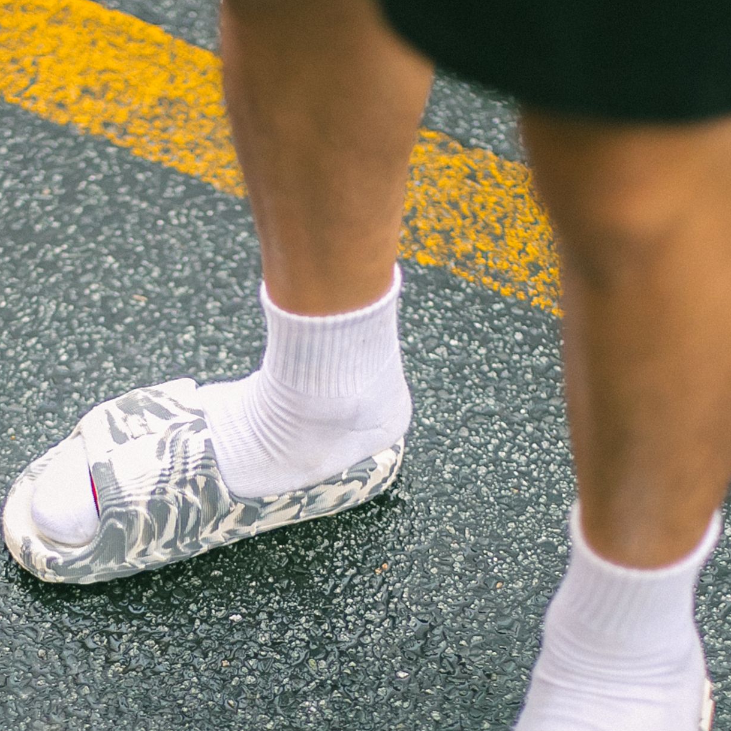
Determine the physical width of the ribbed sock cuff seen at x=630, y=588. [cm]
It's about 7.8 cm across.
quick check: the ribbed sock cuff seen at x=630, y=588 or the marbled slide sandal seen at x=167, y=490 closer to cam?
Closer: the ribbed sock cuff
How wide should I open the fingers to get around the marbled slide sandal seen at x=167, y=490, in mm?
About 112 mm.
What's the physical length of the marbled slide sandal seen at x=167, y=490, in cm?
Best guess, 25.8 cm.
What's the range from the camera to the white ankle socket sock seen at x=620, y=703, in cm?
Estimated at 98.7 cm.
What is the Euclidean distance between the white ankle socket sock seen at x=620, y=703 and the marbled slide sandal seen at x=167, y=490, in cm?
Estimated: 32.1 cm.
